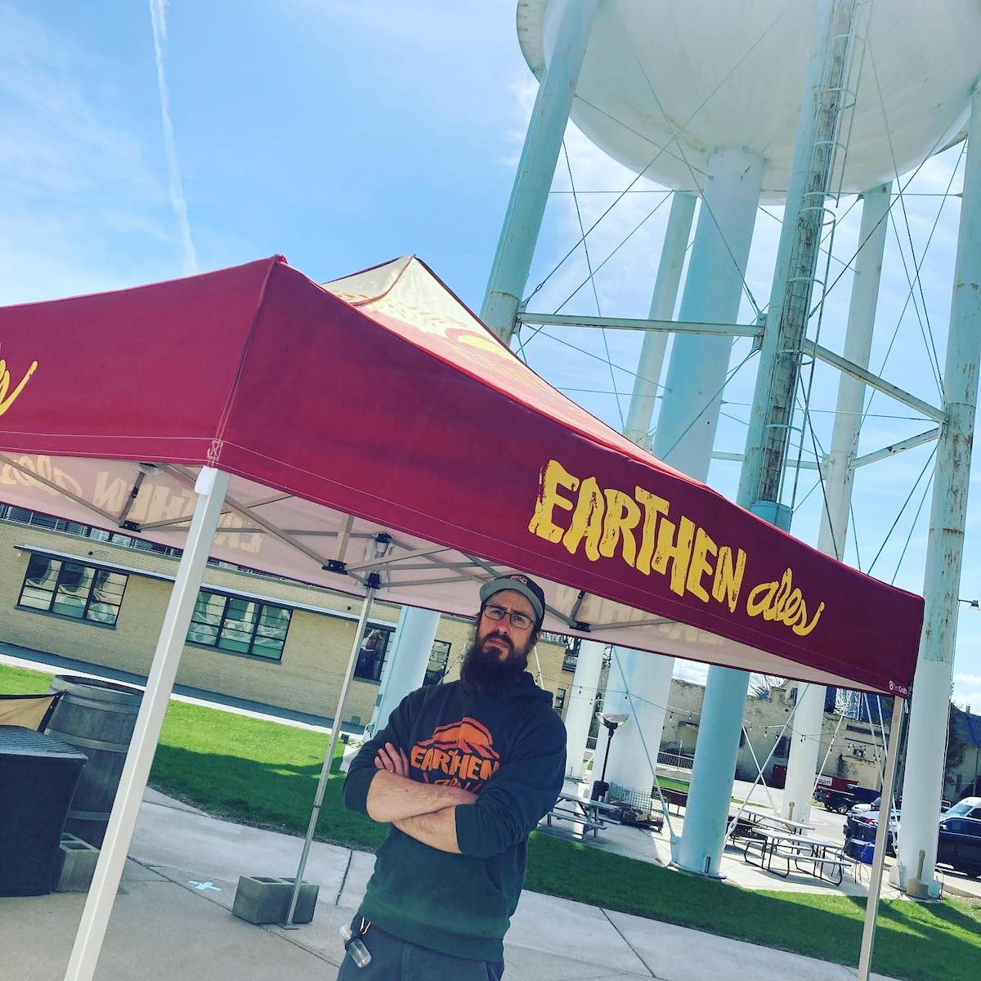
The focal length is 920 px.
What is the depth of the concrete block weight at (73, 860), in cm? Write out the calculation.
Endpoints: (74, 837), (67, 893)
Actual size ≈ 32.0 cm
Size in the image = √((74 - 67)² + (893 - 837)²) = 56 px
Distance from the camera = focal length · actual size / size in the image = 920 · 32.0 / 56 = 525.7 cm
